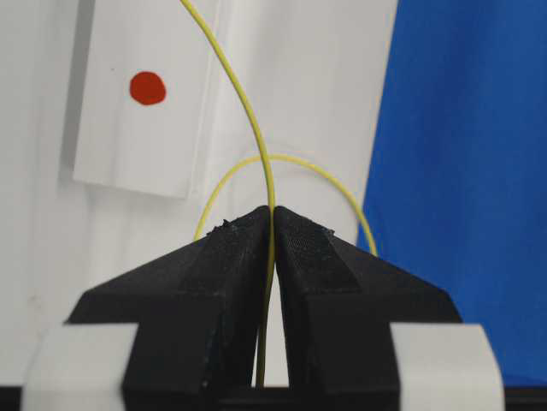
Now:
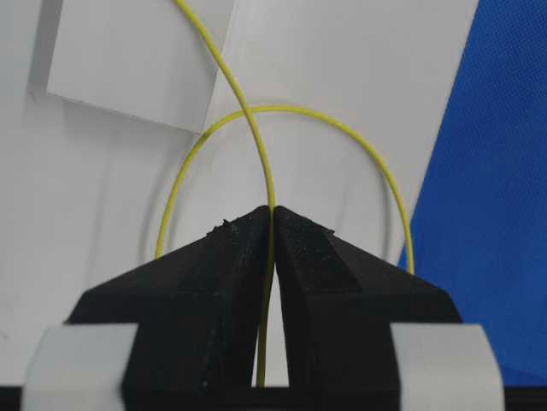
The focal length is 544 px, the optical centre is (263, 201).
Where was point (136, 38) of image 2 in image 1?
[134, 136]
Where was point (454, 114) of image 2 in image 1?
[381, 164]
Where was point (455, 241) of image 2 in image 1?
[396, 262]
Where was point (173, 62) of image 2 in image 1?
[162, 150]
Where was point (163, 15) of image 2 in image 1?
[152, 118]
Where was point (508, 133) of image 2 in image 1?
[426, 174]
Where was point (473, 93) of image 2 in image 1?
[393, 147]
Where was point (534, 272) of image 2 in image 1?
[463, 281]
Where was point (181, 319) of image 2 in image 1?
on the gripper
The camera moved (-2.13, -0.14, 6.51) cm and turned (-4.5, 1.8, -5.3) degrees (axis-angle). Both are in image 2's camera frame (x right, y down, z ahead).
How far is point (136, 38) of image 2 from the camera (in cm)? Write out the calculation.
Match in image 1: (134, 136)
Lens distortion: small
Without the rotation = (134, 136) rotated by (4.5, -1.8, 5.3) degrees = (123, 79)
Parallax in y = 79 - 38 = 41 px
Pixels from centre = 79 - 201 = -122 px
Depth = (focal length * move down - pixels from centre * move ahead) / parallax = (544 * (-0.14) - (-122) * 6.51) / 41 = (-76.16 - (-794.22)) / 41 = 718.06 / 41 = 17.5 cm
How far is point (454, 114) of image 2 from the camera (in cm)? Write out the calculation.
Match in image 1: (381, 164)
Lens distortion: small
Without the rotation = (381, 164) rotated by (4.5, -1.8, 5.3) degrees = (369, 132)
Parallax in x = 369 - 454 = -85 px
Pixels from centre = 369 - 263 = 106 px
Depth = (focal length * move right - pixels from centre * move ahead) / parallax = (544 * (-2.13) - 106 * 6.51) / (-85) = (-1158.72 - 690.06) / (-85) = -1848.78 / (-85) = 21.8 cm
